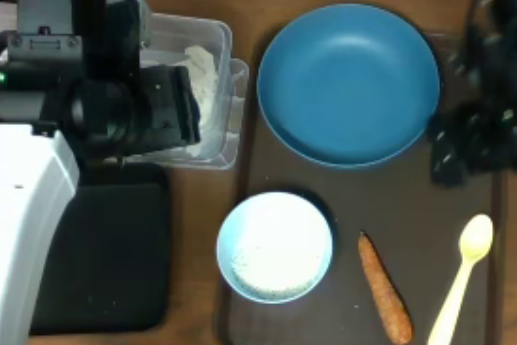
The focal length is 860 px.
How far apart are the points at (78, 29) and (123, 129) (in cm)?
9.1
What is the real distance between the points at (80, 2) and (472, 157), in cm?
33.5
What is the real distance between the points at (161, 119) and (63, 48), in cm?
13.0
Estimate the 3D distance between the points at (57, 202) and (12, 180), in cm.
3.8
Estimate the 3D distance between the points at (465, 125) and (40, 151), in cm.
36.7
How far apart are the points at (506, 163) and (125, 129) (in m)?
0.315
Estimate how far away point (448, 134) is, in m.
0.751
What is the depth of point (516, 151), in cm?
72.5
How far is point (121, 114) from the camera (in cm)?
65.0
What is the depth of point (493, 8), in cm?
68.2
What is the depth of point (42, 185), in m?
0.500
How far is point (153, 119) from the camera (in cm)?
70.0
